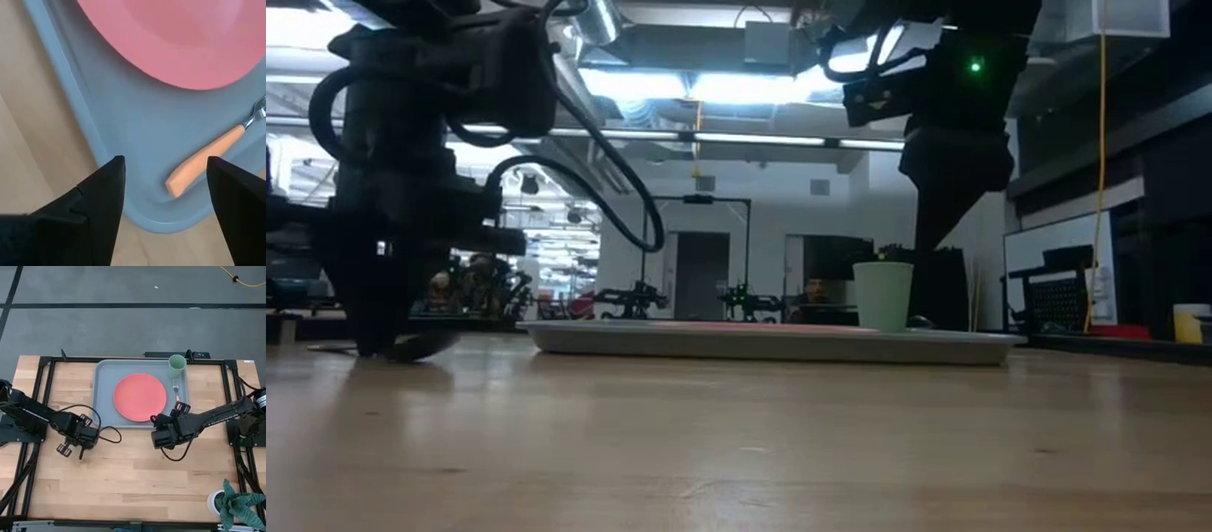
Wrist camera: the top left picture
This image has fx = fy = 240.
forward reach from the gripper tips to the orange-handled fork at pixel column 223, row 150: 12.6 cm
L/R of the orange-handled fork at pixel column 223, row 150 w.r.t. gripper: right
